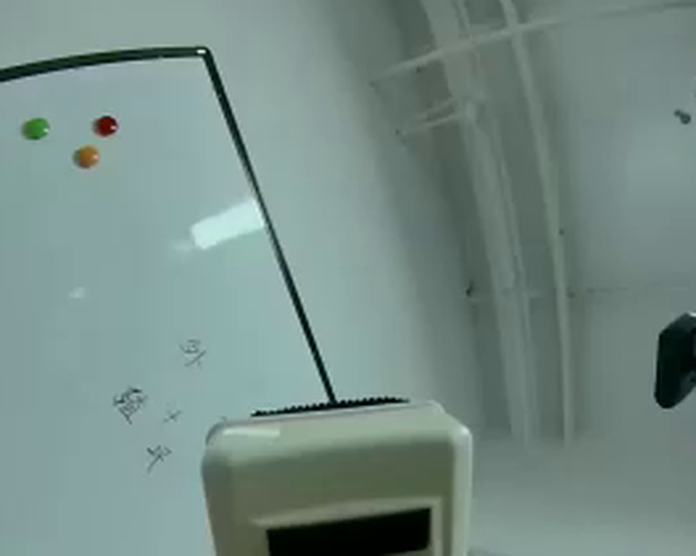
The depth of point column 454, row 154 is 2.32 m.
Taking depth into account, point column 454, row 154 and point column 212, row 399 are 2.09 m apart.
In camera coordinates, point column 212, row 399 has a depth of 0.63 m.
